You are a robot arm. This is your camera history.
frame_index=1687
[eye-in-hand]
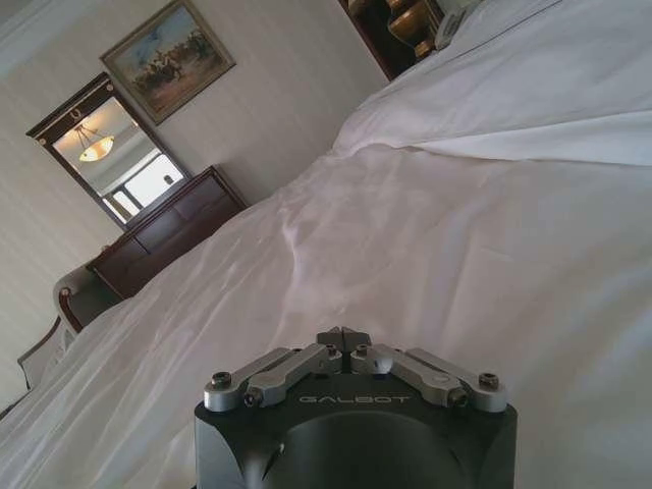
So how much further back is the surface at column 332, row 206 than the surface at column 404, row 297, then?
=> about 0.33 meters
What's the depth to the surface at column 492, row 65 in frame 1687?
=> about 0.45 meters
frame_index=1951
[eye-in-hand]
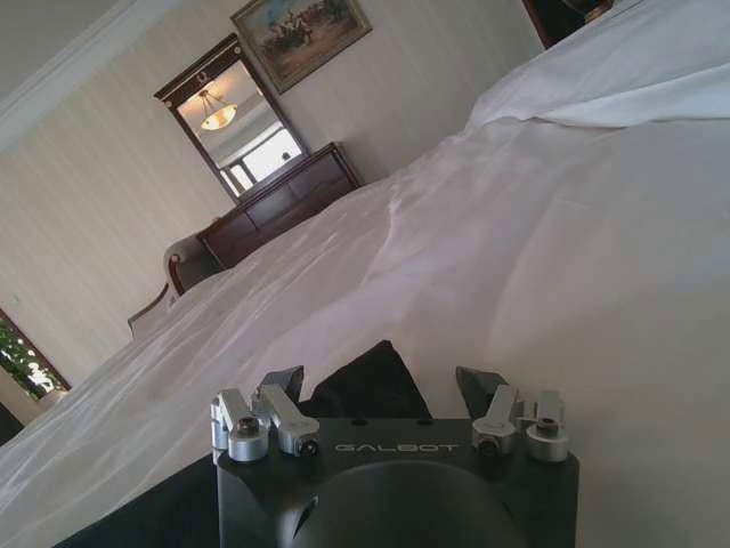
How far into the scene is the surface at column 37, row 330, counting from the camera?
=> about 3.71 meters
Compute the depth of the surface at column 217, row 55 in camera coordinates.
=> about 3.07 meters
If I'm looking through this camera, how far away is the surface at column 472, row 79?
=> about 3.08 meters
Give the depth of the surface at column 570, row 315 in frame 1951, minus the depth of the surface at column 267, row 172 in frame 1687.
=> -3.07 meters
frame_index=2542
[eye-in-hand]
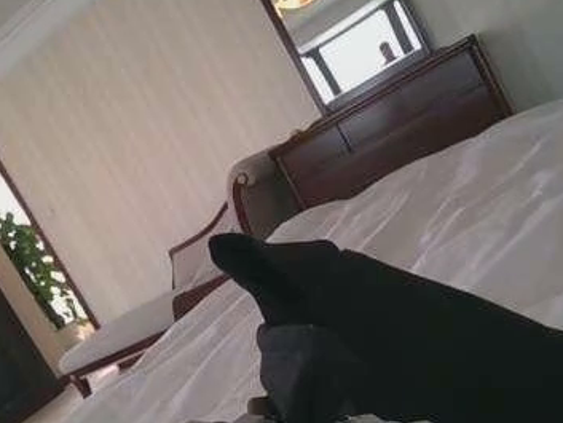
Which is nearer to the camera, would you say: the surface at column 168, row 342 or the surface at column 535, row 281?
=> the surface at column 535, row 281
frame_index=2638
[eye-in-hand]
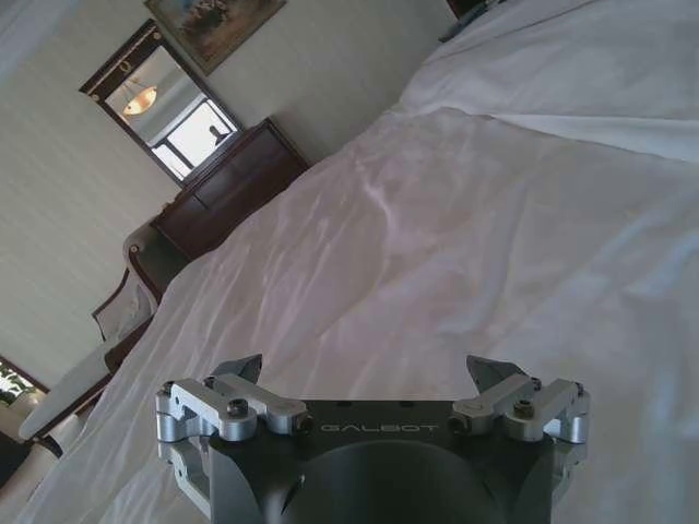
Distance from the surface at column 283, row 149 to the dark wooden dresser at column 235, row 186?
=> about 0.42 meters
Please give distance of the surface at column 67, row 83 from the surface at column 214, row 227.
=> about 1.46 meters
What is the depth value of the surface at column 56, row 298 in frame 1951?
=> about 3.63 meters
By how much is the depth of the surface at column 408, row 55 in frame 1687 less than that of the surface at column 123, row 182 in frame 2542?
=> 1.08 meters
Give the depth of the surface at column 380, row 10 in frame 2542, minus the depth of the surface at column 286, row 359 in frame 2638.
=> 2.80 meters
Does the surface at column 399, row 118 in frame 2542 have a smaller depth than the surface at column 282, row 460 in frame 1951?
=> nope
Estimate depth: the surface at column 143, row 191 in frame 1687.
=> about 3.09 meters
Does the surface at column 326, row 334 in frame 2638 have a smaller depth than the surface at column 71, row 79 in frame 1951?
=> yep
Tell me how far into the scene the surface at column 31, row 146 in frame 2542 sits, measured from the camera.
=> about 4.25 meters
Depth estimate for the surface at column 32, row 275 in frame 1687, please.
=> about 3.09 meters
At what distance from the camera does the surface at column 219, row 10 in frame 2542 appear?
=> about 3.62 meters
